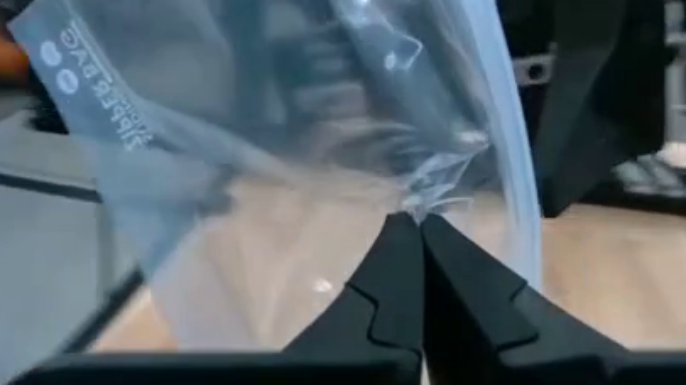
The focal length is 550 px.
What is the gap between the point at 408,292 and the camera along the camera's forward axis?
73 mm

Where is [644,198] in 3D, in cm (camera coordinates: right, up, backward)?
(29.3, -0.6, -51.8)

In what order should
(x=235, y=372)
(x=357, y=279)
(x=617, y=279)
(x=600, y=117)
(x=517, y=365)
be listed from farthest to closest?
(x=617, y=279), (x=600, y=117), (x=357, y=279), (x=517, y=365), (x=235, y=372)

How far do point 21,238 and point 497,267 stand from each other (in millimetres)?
1957

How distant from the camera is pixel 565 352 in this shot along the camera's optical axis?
2.29 inches

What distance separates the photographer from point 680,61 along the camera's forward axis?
17.1 centimetres

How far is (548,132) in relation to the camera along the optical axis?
13.8 cm

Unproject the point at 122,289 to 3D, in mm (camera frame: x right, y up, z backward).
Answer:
(-165, -72, -422)

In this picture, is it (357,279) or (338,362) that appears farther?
(357,279)

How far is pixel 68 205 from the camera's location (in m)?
1.908

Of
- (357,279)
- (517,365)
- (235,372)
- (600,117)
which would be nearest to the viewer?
(235,372)

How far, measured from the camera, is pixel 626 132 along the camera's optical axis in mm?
168

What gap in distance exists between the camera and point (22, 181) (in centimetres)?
204.5

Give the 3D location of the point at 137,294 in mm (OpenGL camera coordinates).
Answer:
(-152, -75, -417)

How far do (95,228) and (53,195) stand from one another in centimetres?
30.5

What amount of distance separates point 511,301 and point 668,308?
1.360ft

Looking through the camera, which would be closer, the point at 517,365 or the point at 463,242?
the point at 517,365

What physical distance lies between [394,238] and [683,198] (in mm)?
525

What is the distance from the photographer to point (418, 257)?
85 mm

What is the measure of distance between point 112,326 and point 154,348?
1.55 inches

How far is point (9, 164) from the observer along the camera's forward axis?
2.147 m

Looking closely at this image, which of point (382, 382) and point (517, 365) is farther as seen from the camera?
point (517, 365)

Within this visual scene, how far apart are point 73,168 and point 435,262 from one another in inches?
90.45
